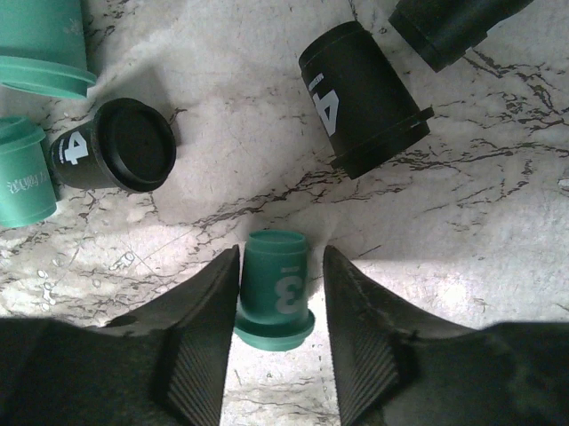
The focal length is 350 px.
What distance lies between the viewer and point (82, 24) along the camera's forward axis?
13.5 cm

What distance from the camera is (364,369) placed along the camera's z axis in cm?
6.2

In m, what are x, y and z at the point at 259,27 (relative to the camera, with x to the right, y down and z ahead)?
(-0.010, -0.071, 0.130)

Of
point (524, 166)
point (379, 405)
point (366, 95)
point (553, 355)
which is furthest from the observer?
point (524, 166)

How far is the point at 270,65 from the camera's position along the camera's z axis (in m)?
0.134

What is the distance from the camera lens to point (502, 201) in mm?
134

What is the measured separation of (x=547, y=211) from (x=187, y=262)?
0.155 meters

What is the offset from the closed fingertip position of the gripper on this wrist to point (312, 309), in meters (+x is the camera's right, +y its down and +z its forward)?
(0.018, 0.027, 0.018)

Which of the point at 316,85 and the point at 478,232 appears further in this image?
the point at 478,232

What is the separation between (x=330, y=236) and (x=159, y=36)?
10.8cm

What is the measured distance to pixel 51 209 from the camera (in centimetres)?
16.3

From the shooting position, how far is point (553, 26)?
0.373ft

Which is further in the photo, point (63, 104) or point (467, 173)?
point (63, 104)

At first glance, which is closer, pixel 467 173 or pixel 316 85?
pixel 316 85

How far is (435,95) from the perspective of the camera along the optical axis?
127 millimetres

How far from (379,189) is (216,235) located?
76 mm

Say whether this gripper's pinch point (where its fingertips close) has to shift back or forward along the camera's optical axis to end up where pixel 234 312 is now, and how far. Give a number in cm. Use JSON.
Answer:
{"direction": "back", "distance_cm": 2.5}

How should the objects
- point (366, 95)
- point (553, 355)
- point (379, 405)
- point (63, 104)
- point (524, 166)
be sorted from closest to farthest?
point (553, 355), point (379, 405), point (366, 95), point (524, 166), point (63, 104)

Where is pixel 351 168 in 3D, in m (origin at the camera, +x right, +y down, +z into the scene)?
(0.021, -0.015, 0.114)

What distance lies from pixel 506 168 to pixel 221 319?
11.6 centimetres

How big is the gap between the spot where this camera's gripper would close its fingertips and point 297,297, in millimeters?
21

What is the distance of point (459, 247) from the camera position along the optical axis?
0.471ft

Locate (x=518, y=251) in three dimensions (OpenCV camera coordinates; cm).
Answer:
(9.4, 1.5, 13.9)

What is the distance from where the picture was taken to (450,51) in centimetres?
10.3

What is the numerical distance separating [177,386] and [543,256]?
0.475 ft

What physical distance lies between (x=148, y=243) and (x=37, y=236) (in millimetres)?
66

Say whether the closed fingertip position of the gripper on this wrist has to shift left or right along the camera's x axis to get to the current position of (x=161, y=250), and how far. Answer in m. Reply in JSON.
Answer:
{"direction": "left", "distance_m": 0.056}
